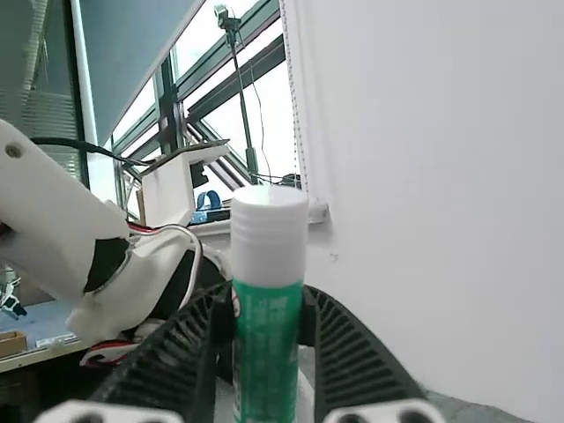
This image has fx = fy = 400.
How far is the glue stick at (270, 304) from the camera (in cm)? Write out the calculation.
Real span ≈ 1.9 cm
Endpoints: (238, 304), (301, 304)
Apparent span = 301 − 238 = 63 px
Depth = focal length × real span ÷ apparent span = 400 × 1.9 ÷ 63 = 12.1 cm
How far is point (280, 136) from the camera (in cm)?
108.5
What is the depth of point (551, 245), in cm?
40.4
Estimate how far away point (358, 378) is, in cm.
8.6
